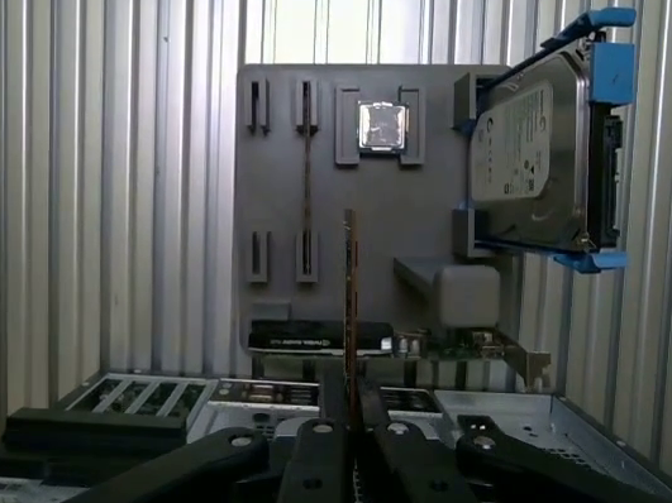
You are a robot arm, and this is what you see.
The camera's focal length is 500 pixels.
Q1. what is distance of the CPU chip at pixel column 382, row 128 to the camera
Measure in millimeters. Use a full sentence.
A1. Seen from the camera, the CPU chip at pixel column 382, row 128 lies at a depth of 353 mm.

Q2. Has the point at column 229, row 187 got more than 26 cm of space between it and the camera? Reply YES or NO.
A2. YES

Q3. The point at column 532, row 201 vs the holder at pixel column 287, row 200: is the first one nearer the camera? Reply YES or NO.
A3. YES

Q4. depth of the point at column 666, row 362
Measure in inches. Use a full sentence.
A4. Looking through the camera, the point at column 666, row 362 is about 15.8 in away.

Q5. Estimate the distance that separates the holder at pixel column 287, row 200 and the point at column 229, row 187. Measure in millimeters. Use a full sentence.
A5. distance from the holder at pixel column 287, row 200 to the point at column 229, row 187 is roughly 45 mm

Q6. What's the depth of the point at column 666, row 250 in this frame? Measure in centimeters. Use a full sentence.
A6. Seen from the camera, the point at column 666, row 250 lies at a depth of 39.3 cm.

